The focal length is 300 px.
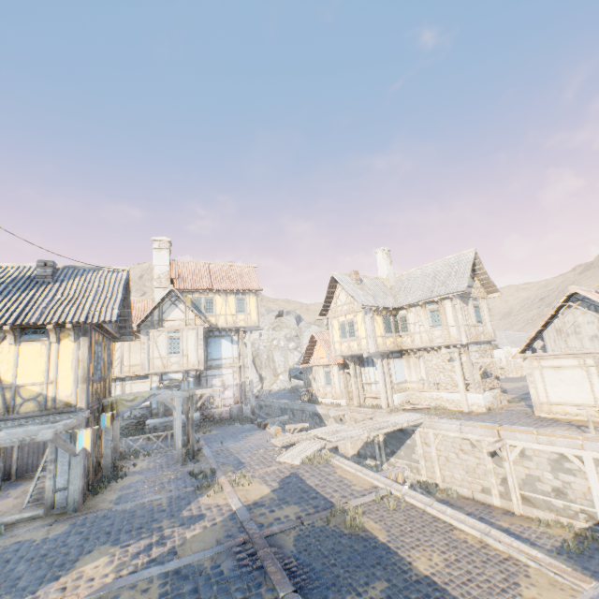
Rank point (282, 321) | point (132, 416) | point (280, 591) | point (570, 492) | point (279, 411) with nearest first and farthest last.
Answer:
point (280, 591), point (570, 492), point (132, 416), point (279, 411), point (282, 321)

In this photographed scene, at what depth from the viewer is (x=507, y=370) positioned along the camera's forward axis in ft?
108

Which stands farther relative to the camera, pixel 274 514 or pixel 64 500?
pixel 64 500

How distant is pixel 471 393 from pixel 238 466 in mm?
14185

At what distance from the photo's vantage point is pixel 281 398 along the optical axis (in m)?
33.3

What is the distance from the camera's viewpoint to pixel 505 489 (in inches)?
522

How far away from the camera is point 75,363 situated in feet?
33.5

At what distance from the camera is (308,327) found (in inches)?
2393

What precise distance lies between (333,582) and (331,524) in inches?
75.3

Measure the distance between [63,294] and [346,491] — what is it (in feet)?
39.9

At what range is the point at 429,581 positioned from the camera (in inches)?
204

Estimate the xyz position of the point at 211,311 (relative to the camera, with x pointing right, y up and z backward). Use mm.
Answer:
(-6802, -909, -23281)

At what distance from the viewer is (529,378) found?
617 inches

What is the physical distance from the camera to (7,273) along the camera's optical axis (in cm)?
1180

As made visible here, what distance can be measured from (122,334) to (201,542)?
1238cm

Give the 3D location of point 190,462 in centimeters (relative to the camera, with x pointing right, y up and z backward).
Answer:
(-476, -713, -1308)

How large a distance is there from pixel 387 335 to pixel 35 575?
19.1m

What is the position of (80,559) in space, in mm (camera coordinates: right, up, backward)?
(-4937, -5867, -6766)

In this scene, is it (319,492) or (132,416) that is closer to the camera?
(319,492)

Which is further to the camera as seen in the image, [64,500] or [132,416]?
[132,416]

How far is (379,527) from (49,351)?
11.2m

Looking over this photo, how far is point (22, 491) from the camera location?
1146 cm

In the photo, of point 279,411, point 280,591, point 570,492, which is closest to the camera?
point 280,591
